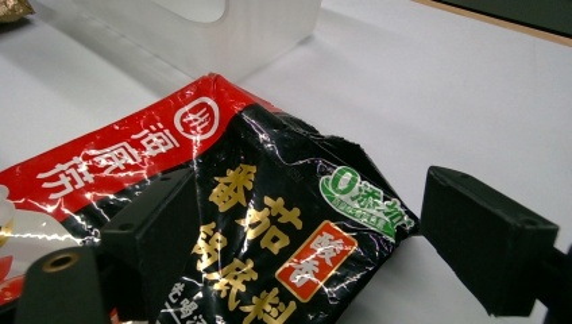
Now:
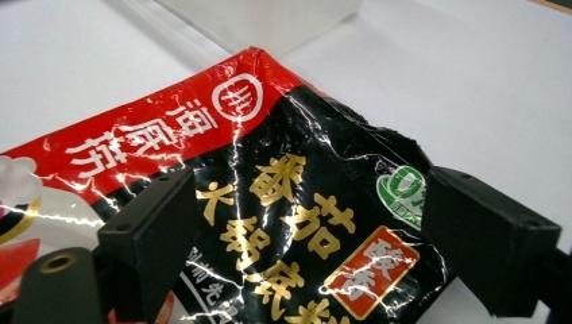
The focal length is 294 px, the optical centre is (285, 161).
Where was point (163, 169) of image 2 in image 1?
[128, 186]
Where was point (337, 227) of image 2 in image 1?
[286, 225]
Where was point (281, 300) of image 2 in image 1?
[237, 293]
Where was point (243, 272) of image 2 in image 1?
[203, 271]
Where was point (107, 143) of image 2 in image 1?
[75, 167]
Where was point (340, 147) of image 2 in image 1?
[286, 155]
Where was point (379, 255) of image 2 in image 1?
[323, 246]
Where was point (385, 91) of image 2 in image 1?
[337, 103]
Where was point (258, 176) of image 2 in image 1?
[216, 186]
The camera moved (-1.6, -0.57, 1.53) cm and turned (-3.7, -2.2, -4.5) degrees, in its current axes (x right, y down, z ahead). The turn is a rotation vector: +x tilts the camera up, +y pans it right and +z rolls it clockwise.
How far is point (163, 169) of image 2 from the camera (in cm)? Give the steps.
Same point in image 1: (128, 186)
Lens distortion: small
Without the rotation = (128, 186) rotated by (3.7, 2.2, 4.5) degrees = (142, 155)
Disparity in x = 142 - 163 = -21 px
Pixels from centre = 142 - 285 = -143 px
Depth = (focal length × move right - pixels from centre × move ahead) / disparity = (294 × (-1.6) - (-143) × 1.53) / (-21) = (-470.4 - (-218.79)) / (-21) = -251.61 / (-21) = 12.0 cm
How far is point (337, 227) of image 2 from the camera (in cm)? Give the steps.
Same point in image 1: (286, 225)
Lens distortion: small
Without the rotation = (286, 225) rotated by (3.7, 2.2, 4.5) degrees = (293, 206)
Disparity in x = 293 - 337 = -44 px
Pixels from centre = 293 - 285 = 8 px
Depth = (focal length × move right - pixels from centre × move ahead) / disparity = (294 × (-1.6) - 8 × 1.53) / (-44) = (-470.4 - 12.24) / (-44) = -482.64 / (-44) = 11.0 cm
